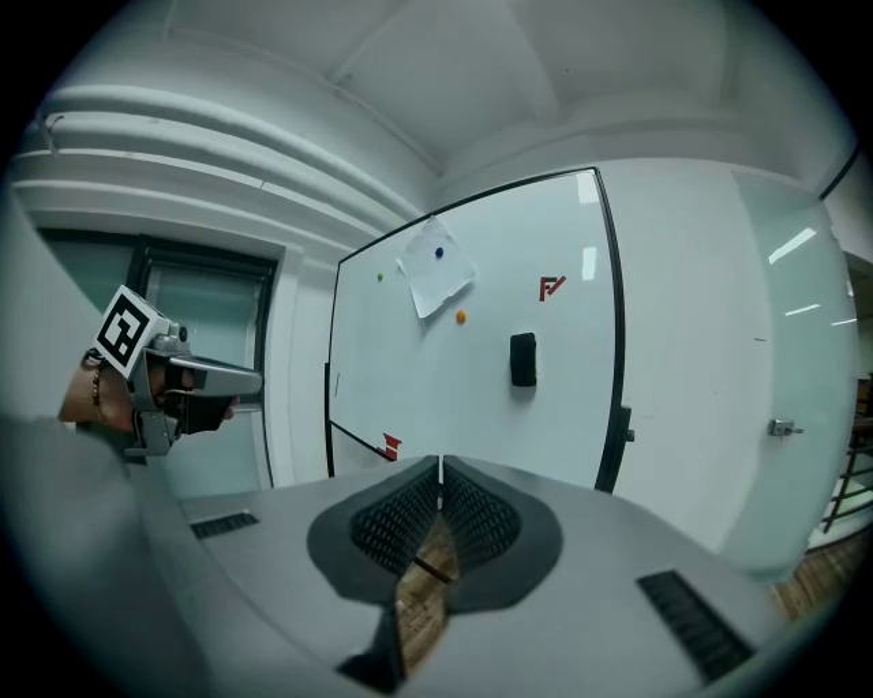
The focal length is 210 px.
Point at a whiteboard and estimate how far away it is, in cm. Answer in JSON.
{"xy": [428, 383], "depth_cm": 61.4}
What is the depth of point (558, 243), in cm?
40.8
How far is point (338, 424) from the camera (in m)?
0.95
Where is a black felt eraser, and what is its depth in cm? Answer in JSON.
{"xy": [523, 345], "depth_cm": 42.1}
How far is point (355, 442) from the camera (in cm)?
140.3
